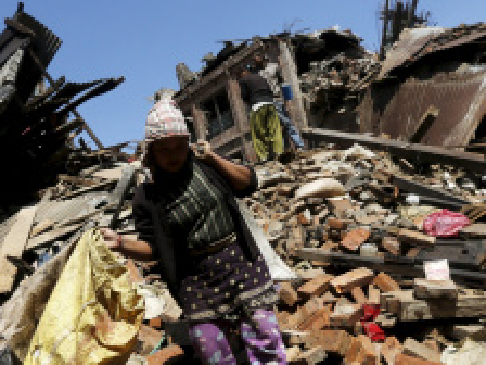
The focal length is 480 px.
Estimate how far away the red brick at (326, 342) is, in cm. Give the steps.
Endpoints: (306, 331), (350, 345)
True size ≈ 31.0 cm
Apparent size = √((350 − 306)² + (345 − 331)²) = 46 px
Depth = focal length × true size / apparent size = 480 × 31.0 / 46 = 323.5 cm
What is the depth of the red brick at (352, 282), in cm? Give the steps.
Endpoints: (332, 287), (373, 270)
True size ≈ 36.0 cm
Apparent size = √((373 − 332)² + (287 − 270)²) = 44 px
Depth = focal length × true size / apparent size = 480 × 36.0 / 44 = 392.7 cm
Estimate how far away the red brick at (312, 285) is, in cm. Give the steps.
Endpoints: (297, 293), (332, 277)
True size ≈ 31.7 cm
Apparent size = √((332 − 297)² + (293 − 277)²) = 38 px
Depth = focal length × true size / apparent size = 480 × 31.7 / 38 = 400.4 cm
